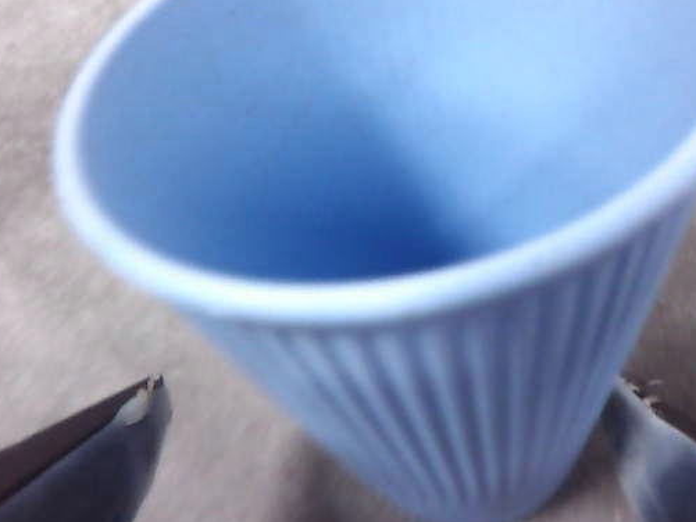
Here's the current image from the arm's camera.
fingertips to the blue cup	5 centimetres.
